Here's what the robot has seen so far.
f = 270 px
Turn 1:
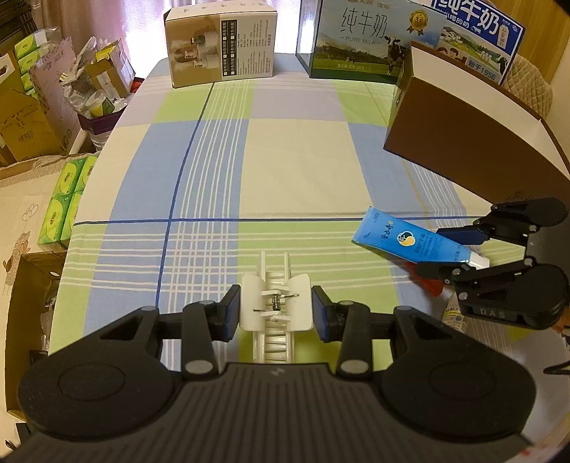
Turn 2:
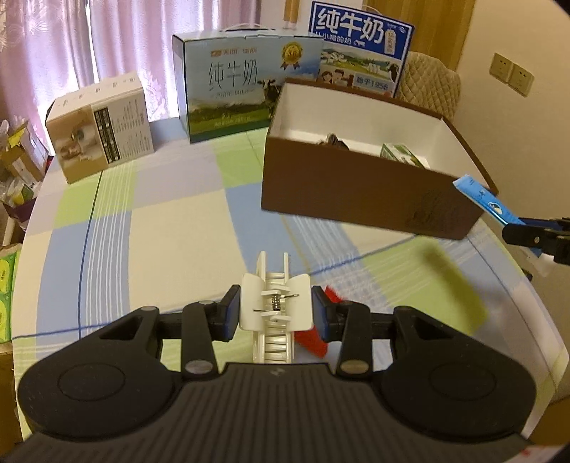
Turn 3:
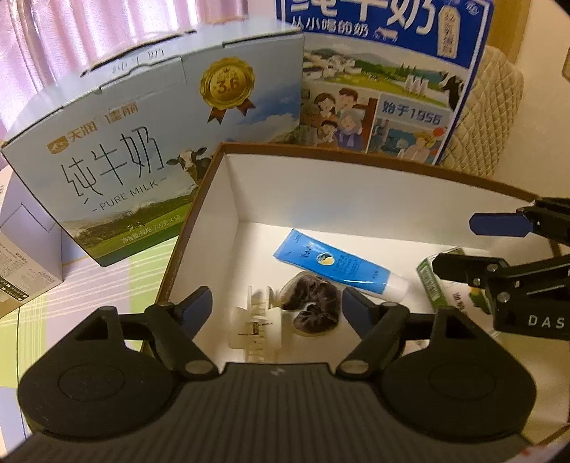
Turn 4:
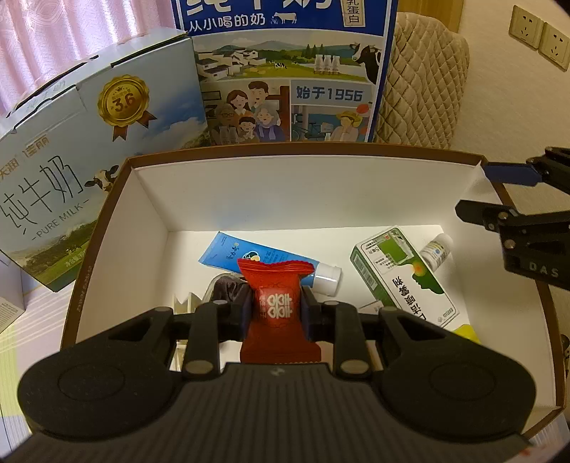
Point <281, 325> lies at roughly 13.6cm from the camera.
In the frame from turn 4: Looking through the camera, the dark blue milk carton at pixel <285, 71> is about 25.1cm away.
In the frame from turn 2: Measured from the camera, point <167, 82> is 115.8cm away.
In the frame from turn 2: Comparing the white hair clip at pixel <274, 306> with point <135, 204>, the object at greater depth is point <135, 204>.
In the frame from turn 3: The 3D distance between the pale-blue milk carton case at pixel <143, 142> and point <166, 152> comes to 2.5cm.
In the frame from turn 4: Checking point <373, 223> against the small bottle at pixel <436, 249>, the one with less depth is the small bottle at pixel <436, 249>.
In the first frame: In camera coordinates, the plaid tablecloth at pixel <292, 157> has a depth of 31.8cm.
